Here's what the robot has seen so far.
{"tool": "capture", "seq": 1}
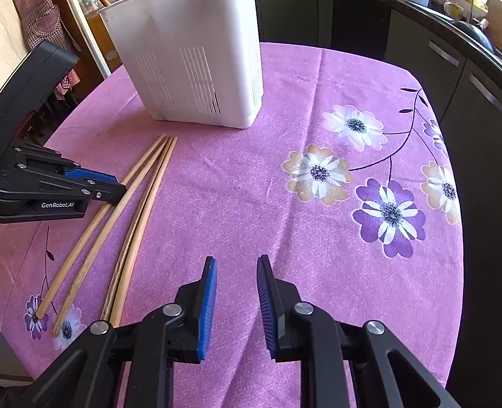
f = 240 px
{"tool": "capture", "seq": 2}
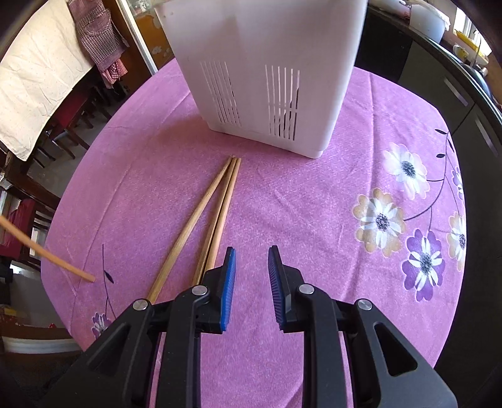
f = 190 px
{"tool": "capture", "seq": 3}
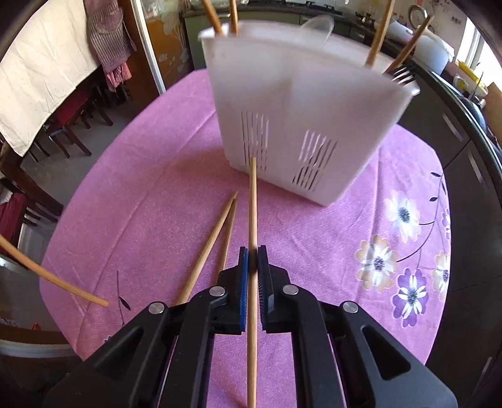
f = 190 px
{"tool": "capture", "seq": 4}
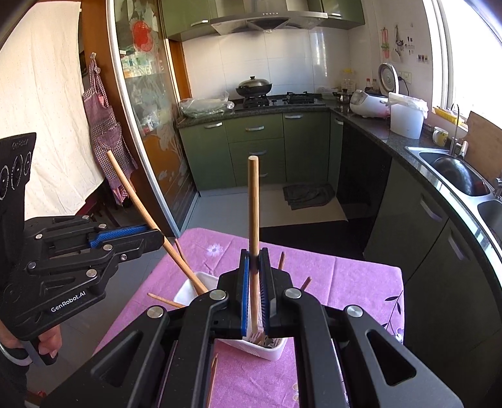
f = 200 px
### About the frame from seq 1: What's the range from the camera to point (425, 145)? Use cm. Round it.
It's about 21 centimeters away.

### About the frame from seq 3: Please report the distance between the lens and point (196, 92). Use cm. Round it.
Approximately 31 centimeters.

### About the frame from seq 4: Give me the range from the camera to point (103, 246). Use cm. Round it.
About 11 centimeters from the camera.

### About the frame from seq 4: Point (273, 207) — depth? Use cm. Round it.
About 173 centimeters.

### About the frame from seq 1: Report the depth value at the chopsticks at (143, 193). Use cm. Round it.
Somewhere near 21 centimeters.

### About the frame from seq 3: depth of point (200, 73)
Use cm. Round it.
35 centimeters from the camera.

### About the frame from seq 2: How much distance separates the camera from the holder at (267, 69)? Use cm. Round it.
It's 10 centimeters away.

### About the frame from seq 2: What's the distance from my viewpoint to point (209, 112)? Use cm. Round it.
Approximately 18 centimeters.

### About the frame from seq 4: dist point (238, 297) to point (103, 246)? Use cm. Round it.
That's roughly 10 centimeters.

